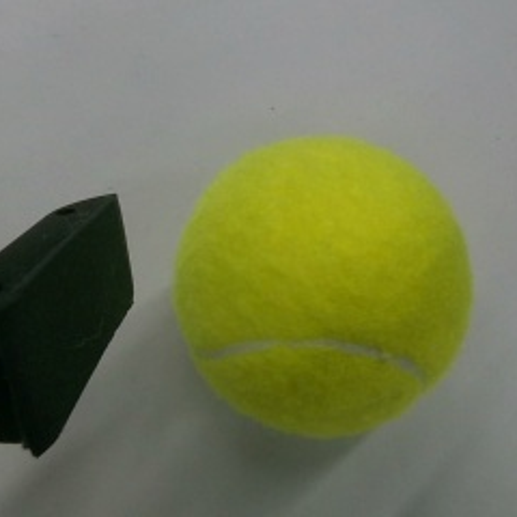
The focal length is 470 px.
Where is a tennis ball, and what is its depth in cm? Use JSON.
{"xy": [324, 285], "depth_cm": 7.7}
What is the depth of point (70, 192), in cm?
13.4
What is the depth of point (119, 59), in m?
0.15
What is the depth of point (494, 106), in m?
0.18
